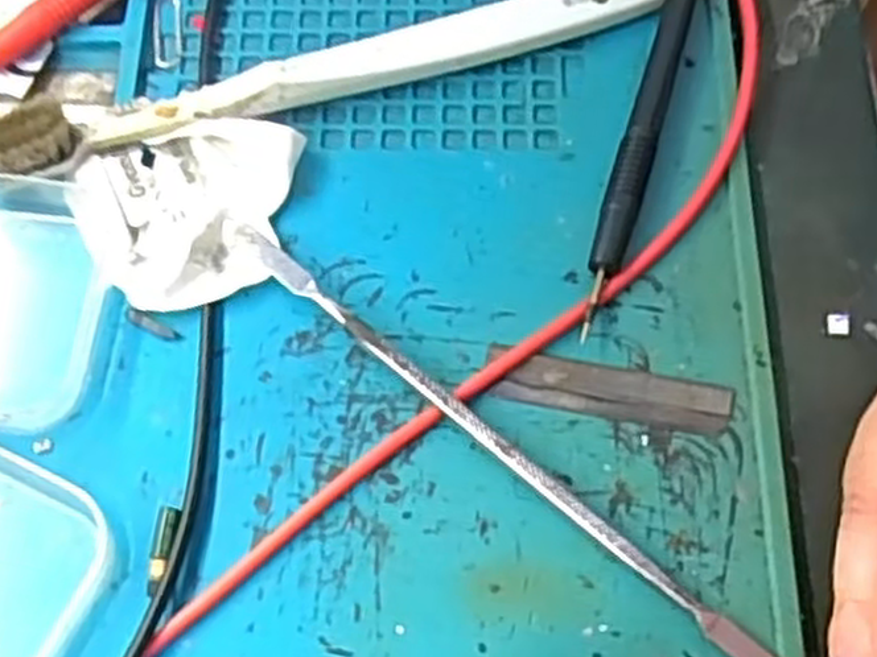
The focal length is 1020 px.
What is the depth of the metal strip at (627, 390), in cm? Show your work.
Edge pixels: (511, 374), (732, 415)
True size ≈ 5.3 cm
Apparent size = √((732 - 511)² + (415 - 374)²) = 225 px
Depth = focal length × true size / apparent size = 1020 × 5.3 / 225 = 24.0 cm
